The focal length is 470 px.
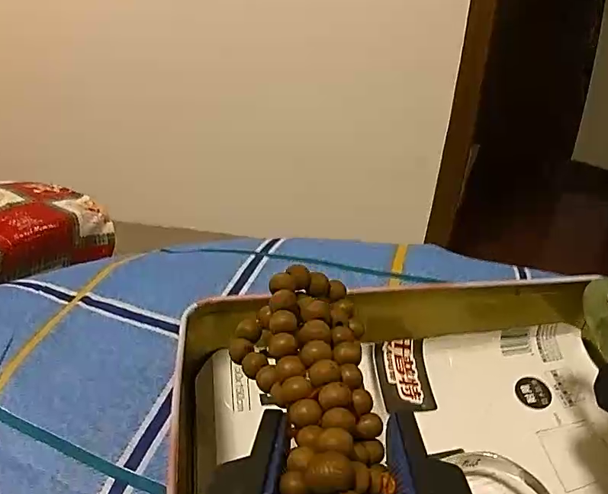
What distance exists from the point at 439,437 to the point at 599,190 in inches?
120.24

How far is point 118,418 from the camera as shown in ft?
0.574

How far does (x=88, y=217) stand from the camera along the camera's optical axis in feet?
1.490

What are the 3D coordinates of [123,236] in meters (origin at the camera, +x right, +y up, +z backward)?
(-0.563, 0.042, -1.399)

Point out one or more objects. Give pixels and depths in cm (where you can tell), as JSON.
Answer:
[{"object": "blue checked towel", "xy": [25, 373], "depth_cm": 18.4}, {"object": "open metal tin", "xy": [254, 312]}, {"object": "white printed packet", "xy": [521, 389], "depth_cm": 19.0}]

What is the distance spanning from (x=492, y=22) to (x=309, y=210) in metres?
0.707

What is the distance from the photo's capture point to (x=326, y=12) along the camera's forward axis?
1047 millimetres

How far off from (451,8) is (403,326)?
3.448 feet

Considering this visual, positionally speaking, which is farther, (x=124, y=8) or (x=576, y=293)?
(x=124, y=8)

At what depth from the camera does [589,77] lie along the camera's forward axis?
233.1 cm

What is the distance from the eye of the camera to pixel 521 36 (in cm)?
230.6

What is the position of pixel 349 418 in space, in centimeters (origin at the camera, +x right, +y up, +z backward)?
(1.1, -4.2, -11.1)

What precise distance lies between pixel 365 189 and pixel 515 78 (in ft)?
5.854

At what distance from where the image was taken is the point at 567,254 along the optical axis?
68.26 inches

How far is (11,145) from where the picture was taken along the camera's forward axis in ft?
4.322

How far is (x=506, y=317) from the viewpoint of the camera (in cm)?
20.4

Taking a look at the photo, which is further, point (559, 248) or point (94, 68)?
point (559, 248)

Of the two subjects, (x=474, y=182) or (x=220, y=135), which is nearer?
(x=220, y=135)
